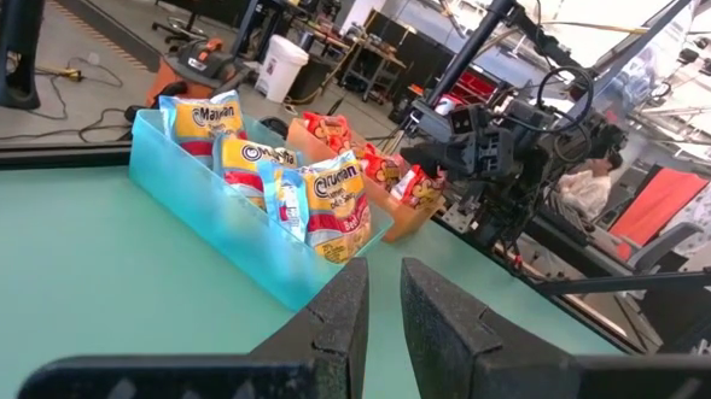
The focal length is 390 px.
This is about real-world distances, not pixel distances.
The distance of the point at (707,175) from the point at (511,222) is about 4.27 m.
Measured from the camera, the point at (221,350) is 0.28 m away.
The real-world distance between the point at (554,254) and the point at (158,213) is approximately 1.04 m.
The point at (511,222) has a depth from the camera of 0.71 m.
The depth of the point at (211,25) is 4.13 m.
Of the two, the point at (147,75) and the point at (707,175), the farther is the point at (707,175).
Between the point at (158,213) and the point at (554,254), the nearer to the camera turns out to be the point at (158,213).
